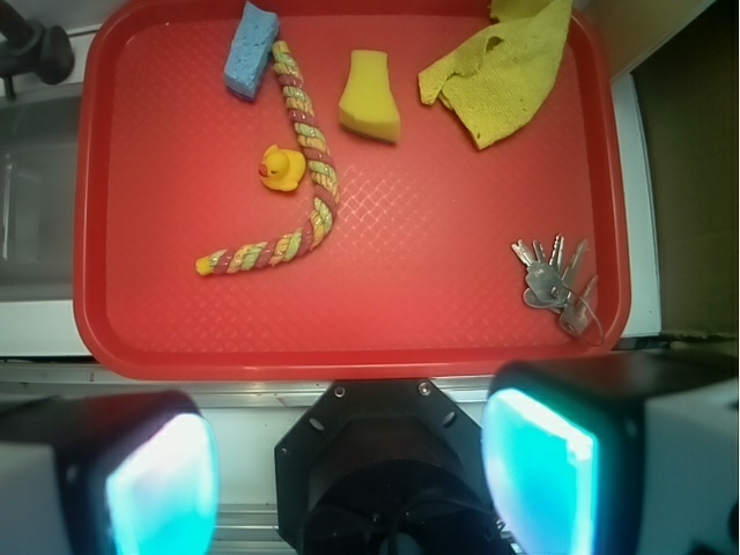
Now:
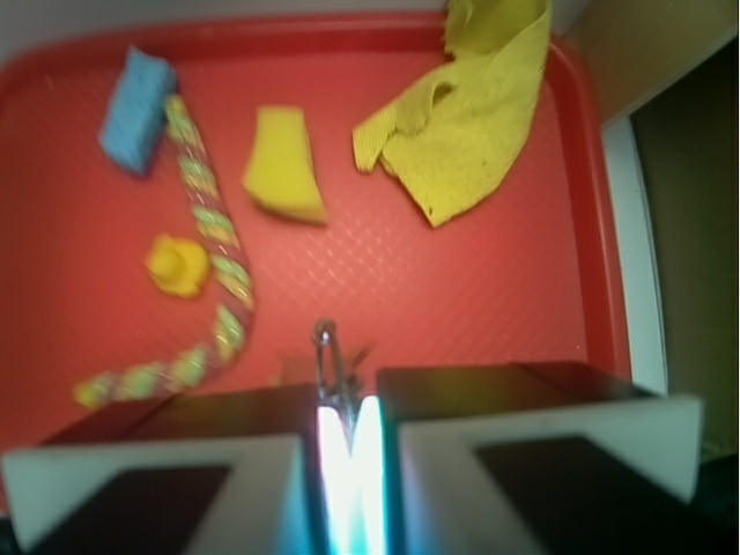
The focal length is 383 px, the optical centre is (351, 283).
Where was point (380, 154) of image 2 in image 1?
[440, 92]
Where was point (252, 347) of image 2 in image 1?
[337, 234]
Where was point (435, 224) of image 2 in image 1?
[481, 147]
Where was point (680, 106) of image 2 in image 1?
[670, 66]
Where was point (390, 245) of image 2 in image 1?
[444, 163]
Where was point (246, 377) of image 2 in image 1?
[332, 257]
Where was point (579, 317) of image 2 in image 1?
[590, 227]
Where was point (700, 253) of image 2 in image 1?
[684, 178]
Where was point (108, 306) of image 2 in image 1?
[224, 199]
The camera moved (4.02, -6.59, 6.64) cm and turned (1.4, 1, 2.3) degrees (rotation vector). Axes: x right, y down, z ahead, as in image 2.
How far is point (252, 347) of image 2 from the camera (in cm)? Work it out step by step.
In image 1: (337, 234)
Lens distortion: small
With the camera's turn undone = (337, 234) rotated by (-1.4, -1, -2.3) degrees = (329, 244)
Shift in y = 244 - 347 = -103 px
Pixels from centre = 244 - 283 = -39 px
Depth = (focal length · move down - pixels from centre · move ahead) / shift = (383 · (-6.59) - (-39) · 6.64) / (-103) = (-2523.97 - (-258.96)) / (-103) = -2265.01 / (-103) = 22.0 cm
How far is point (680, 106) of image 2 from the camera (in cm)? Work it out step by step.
In image 1: (670, 66)
Lens distortion: too large to triangulate
Depth ≈ 20.5 cm
